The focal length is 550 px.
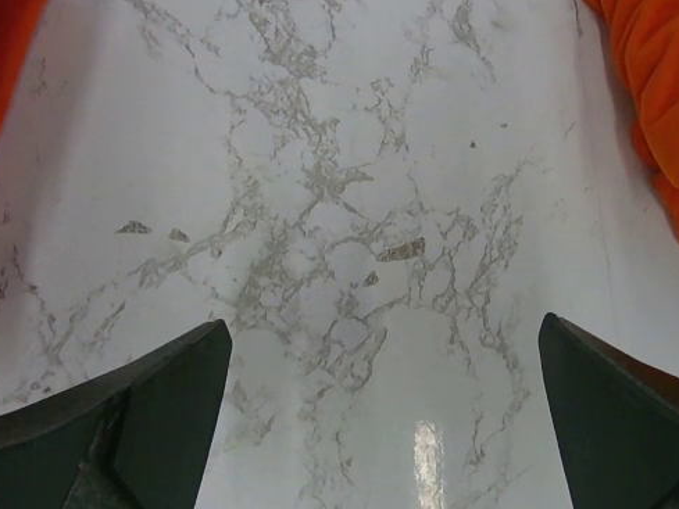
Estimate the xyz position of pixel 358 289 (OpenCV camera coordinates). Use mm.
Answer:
(10, 17, 262)

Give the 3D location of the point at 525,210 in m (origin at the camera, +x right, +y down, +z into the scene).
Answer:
(0.098, -0.024, 0.281)

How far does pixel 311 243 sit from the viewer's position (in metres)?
0.265

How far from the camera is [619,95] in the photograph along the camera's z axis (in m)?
0.305

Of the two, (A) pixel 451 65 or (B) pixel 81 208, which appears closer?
(B) pixel 81 208

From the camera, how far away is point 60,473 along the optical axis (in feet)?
0.252

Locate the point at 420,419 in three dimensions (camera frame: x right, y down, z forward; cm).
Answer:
(3.8, 7.7, 25.1)

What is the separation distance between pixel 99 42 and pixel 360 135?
0.439ft

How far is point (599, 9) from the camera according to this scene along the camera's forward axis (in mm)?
312

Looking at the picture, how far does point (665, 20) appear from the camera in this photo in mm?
267

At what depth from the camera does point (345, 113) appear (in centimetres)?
28.2

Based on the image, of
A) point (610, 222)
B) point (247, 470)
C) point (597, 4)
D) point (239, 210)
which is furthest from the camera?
point (597, 4)

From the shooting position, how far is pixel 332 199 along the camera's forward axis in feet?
0.888

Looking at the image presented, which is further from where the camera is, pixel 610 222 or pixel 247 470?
pixel 610 222

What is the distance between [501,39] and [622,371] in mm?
252

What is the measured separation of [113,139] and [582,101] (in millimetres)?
249

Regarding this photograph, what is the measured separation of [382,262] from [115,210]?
0.412ft

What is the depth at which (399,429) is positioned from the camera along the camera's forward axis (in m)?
0.249

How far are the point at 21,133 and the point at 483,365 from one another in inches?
9.50

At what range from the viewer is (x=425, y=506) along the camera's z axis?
242mm

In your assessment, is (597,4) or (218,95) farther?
(597,4)

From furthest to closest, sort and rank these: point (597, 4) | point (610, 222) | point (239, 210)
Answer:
point (597, 4) → point (610, 222) → point (239, 210)

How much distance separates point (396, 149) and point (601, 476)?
0.672 feet
